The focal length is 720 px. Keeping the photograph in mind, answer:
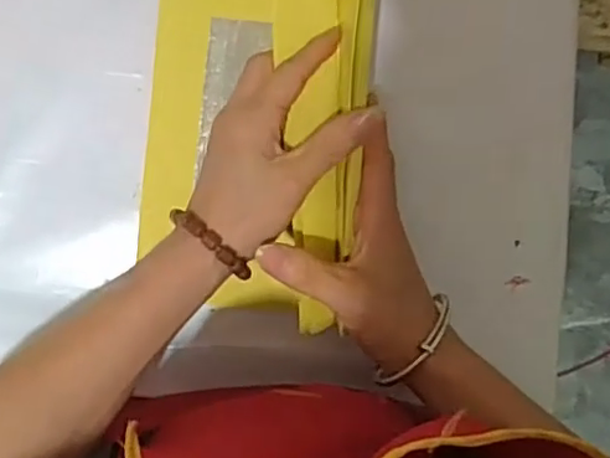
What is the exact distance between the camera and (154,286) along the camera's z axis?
33.6cm

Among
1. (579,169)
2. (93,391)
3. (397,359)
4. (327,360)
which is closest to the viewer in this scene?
(93,391)

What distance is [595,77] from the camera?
1.350 meters

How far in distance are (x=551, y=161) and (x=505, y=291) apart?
0.083m

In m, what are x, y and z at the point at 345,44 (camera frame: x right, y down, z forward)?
(0.022, -0.100, 0.386)

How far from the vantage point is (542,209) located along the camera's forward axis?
44.6 centimetres

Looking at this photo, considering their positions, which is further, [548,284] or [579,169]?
[579,169]

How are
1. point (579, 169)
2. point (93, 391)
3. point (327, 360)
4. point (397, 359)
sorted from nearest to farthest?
point (93, 391) → point (397, 359) → point (327, 360) → point (579, 169)

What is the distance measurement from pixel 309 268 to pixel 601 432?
1.189 meters

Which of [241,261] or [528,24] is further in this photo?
[528,24]

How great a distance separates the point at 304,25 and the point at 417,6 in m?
0.098

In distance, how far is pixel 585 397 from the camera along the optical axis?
53.78 inches

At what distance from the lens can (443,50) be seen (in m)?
0.446

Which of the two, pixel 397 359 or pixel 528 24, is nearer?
pixel 397 359

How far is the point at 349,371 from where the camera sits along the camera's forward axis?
41.3 cm

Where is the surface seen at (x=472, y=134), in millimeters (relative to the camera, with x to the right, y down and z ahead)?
(104, -59, 450)

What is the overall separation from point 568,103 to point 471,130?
60 millimetres

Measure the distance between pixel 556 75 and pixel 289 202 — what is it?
20.1 cm

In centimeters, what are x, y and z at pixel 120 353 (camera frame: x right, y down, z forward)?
(-8.5, 5.7, 33.0)

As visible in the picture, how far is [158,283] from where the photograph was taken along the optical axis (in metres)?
0.336

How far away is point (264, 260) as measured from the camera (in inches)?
13.77

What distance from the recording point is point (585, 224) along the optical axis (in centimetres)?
135.5
